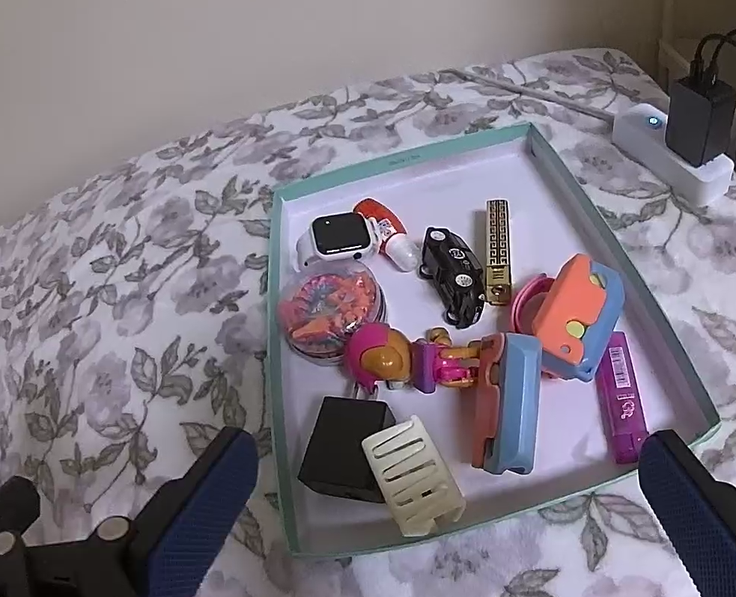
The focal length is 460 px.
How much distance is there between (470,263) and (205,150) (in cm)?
41.4

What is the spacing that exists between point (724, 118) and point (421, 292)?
0.269 m

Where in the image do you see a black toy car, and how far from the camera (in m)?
(455, 274), 0.278 m

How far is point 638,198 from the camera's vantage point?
1.045ft

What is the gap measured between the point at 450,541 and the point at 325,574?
7.2 centimetres

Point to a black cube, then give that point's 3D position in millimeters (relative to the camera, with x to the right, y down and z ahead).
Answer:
(340,454), at (-16, 80, 229)

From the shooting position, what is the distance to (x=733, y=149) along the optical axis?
1.012 feet

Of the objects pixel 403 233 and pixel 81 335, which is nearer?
pixel 403 233

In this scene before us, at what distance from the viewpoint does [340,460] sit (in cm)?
22.7

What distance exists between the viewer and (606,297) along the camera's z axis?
9.01 inches

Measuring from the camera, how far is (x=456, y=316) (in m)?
0.284

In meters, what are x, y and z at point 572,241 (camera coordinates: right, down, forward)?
(0.146, -0.042, 0.308)

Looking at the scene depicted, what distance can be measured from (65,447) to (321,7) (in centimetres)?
53.8

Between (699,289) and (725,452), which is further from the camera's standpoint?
(699,289)

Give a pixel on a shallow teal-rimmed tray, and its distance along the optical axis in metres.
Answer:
(630, 285), 0.255 metres

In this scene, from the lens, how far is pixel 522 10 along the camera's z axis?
0.476 metres

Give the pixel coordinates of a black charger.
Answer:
[698, 120]

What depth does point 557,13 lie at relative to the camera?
1.549 ft

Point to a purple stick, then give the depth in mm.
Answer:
(624, 396), 219 mm

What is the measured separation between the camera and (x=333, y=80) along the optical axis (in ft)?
1.787

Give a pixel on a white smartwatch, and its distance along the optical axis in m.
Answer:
[335,233], 0.306 m

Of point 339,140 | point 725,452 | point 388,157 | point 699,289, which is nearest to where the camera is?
point 725,452

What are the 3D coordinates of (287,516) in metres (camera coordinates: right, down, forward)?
(-0.049, 0.121, 0.237)
